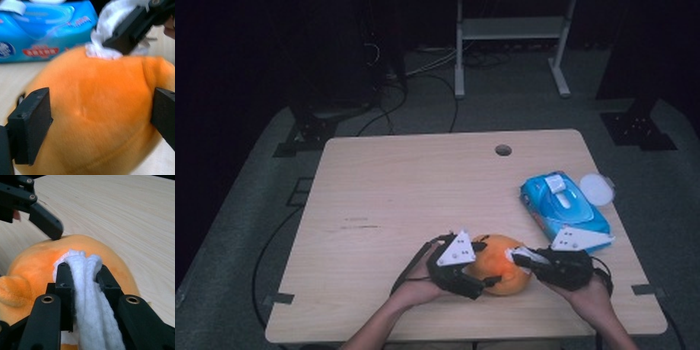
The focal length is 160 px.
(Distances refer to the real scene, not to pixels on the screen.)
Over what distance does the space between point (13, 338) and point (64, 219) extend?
0.318 meters

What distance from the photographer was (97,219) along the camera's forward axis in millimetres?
347

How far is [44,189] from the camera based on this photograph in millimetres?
474

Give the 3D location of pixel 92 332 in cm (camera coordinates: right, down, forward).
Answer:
(0.2, 3.0, 6.8)

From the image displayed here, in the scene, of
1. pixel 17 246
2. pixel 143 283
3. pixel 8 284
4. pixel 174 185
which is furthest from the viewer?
pixel 174 185

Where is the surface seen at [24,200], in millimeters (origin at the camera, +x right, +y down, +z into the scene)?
(-61, -60, 146)

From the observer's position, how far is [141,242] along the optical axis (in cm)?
29.4

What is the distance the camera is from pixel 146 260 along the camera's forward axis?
0.864 feet

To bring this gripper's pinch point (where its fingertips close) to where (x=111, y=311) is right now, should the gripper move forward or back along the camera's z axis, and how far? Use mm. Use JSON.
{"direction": "back", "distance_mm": 36}

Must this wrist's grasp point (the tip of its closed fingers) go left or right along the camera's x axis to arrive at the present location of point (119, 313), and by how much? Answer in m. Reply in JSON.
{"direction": "right", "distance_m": 0.021}

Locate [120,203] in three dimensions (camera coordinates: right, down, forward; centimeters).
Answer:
(7.9, -14.4, 39.8)

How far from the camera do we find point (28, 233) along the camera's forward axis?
0.315 metres

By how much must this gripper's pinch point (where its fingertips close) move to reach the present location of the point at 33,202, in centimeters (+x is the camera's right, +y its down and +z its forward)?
(-4.5, -6.5, 3.6)

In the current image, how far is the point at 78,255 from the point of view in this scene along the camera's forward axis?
108mm

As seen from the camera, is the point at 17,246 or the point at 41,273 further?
the point at 17,246

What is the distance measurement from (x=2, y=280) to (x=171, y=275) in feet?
0.744

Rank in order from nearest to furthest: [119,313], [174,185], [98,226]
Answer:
[119,313], [98,226], [174,185]

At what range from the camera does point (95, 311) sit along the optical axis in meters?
0.074

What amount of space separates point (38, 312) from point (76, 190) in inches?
18.10

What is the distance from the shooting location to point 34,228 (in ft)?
1.079

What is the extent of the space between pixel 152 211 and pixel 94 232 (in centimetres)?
14.9

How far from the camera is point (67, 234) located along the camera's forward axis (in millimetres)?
314

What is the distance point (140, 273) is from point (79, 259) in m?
0.167

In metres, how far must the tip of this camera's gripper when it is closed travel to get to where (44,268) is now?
0.024

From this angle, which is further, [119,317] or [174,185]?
[174,185]

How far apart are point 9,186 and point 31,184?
0.024 metres
